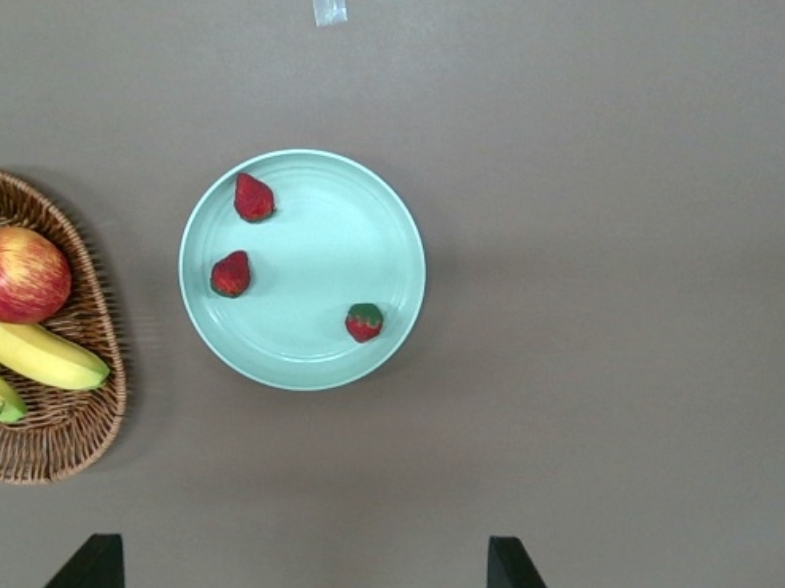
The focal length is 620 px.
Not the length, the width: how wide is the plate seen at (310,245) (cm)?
That'd be about 19.8 centimeters.
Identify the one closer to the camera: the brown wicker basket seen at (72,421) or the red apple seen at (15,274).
Pretty sure it's the red apple.
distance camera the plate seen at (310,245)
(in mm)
Roughly 507 millimeters from the viewpoint.
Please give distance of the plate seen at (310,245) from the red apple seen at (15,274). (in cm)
Roughly 22.3 centimeters.
